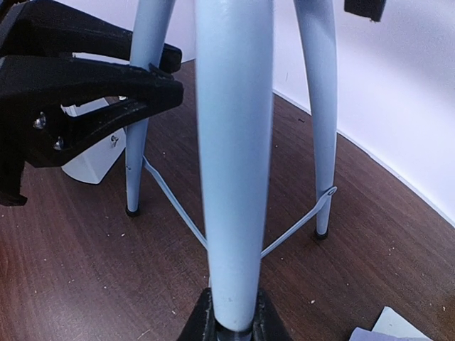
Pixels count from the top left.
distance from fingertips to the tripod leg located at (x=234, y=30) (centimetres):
9.6
